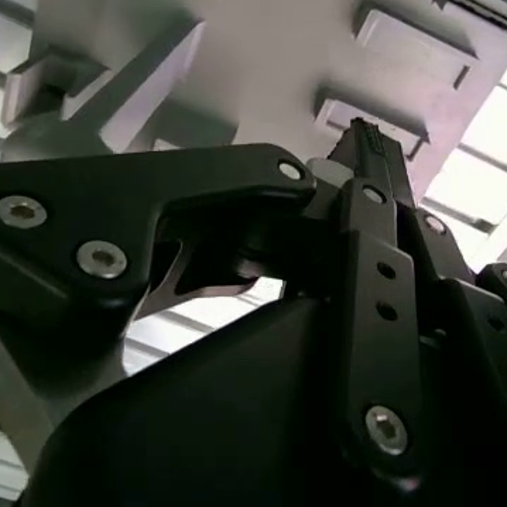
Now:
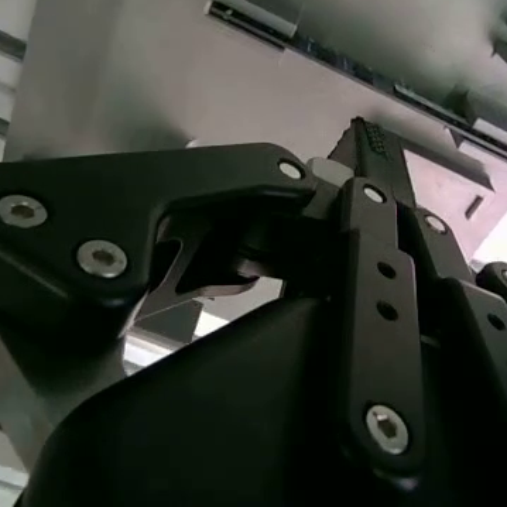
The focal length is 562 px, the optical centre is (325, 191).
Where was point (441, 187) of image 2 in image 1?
[429, 57]
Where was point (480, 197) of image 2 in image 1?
[467, 66]
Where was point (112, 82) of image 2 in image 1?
out of view
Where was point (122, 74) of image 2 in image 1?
out of view
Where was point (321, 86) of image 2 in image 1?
out of view
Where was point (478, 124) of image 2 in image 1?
out of view
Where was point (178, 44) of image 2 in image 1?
out of view
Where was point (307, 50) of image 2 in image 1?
out of view
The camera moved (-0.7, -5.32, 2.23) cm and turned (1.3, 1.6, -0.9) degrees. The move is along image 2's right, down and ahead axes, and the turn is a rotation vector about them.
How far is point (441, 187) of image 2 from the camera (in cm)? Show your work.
Same point in image 1: (429, 57)
Lens distortion: small
Corrected for the turn = (429, 57) rotated by (-1.3, -1.6, 0.9) degrees = (414, 73)
Parallax in y = 73 - 187 = -114 px
Pixels from centre = 73 - 191 = -118 px
Depth = (focal length × move down - pixels from centre × move ahead) / parallax = (562 × (-5.32) - (-118) × 2.23) / (-114) = (-2989.84 - (-263.14)) / (-114) = -2726.7 / (-114) = 23.9 cm
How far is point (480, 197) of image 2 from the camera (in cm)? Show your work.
Same point in image 1: (467, 66)
Lens distortion: small
Corrected for the turn = (467, 66) rotated by (-1.3, -1.6, 0.9) degrees = (452, 82)
Parallax in y = 82 - 197 = -115 px
Pixels from centre = 82 - 191 = -109 px
Depth = (focal length × move down - pixels from centre × move ahead) / parallax = (562 × (-5.32) - (-109) × 2.23) / (-115) = (-2989.84 - (-243.07)) / (-115) = -2746.77 / (-115) = 23.9 cm
